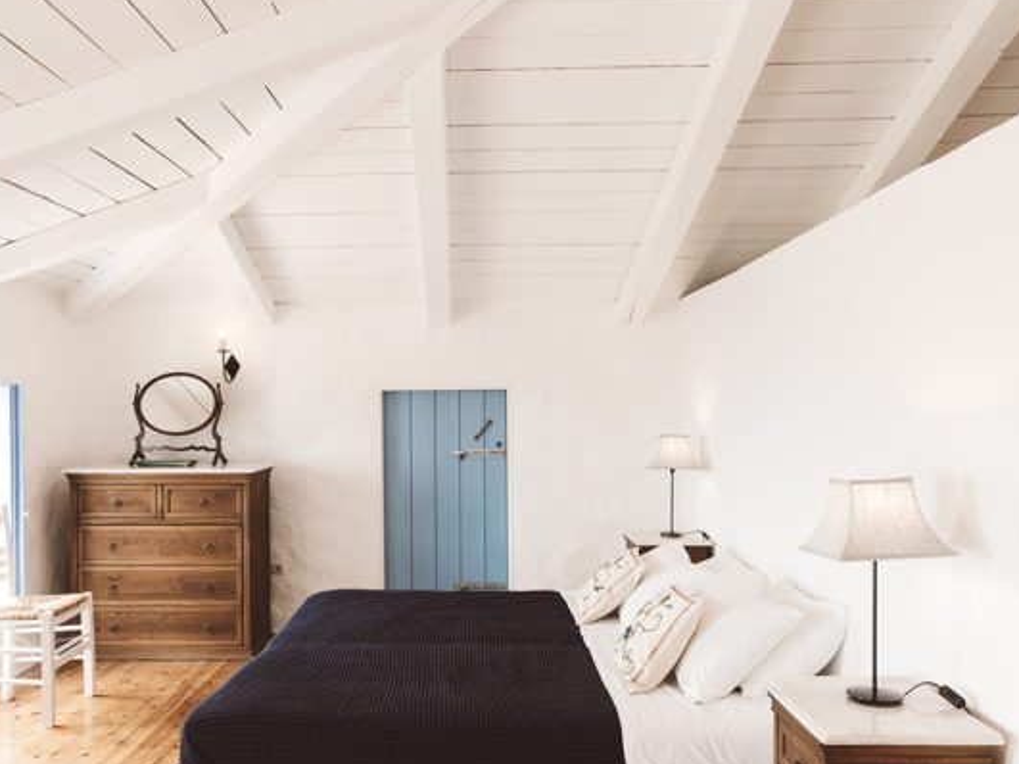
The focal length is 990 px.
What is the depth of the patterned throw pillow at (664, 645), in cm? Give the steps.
Edge pixels: (684, 591), (626, 690)
Actual size ≈ 35.9 cm
Size in pixels = sqrt((684 - 626)^2 + (690 - 591)^2) = 115 px
Distance = focal length * actual size / size in pixels = 990 * 35.9 / 115 = 309.1 cm
